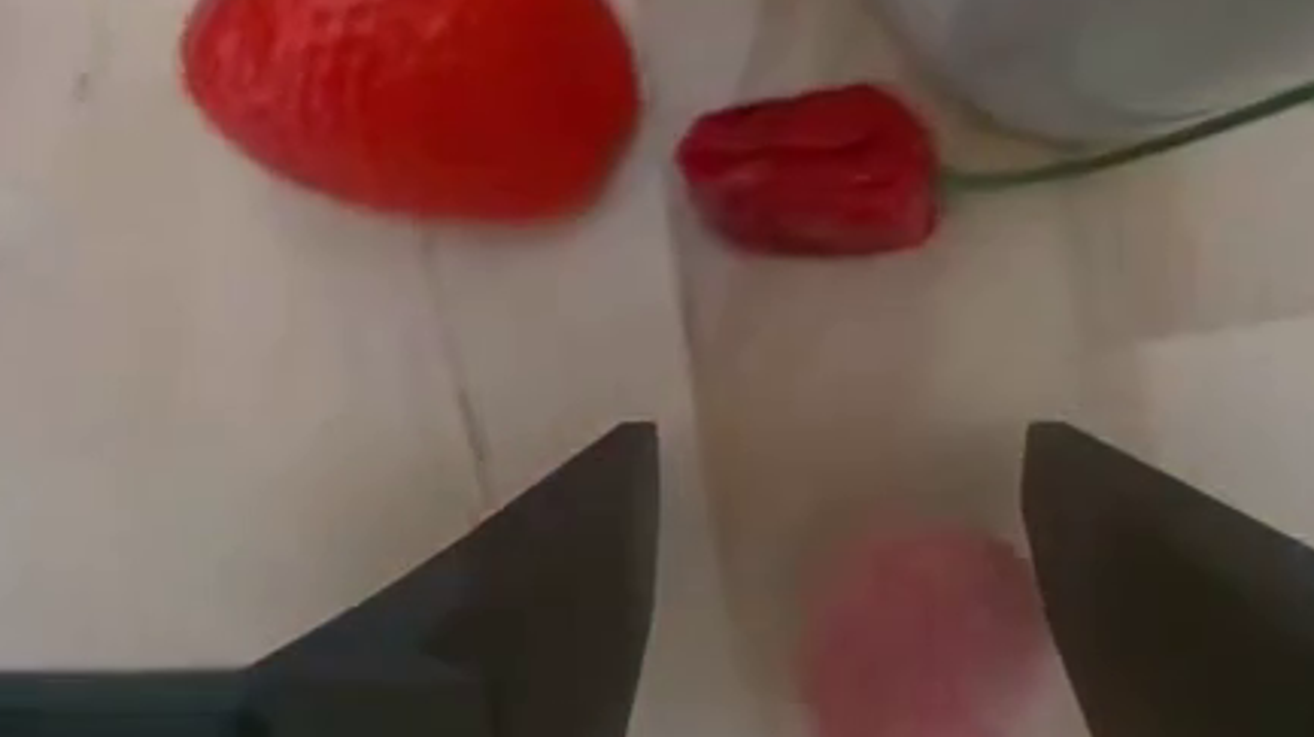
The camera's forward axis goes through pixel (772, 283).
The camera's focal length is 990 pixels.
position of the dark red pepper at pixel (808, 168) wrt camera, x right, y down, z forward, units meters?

(0.005, -0.013, 0.105)

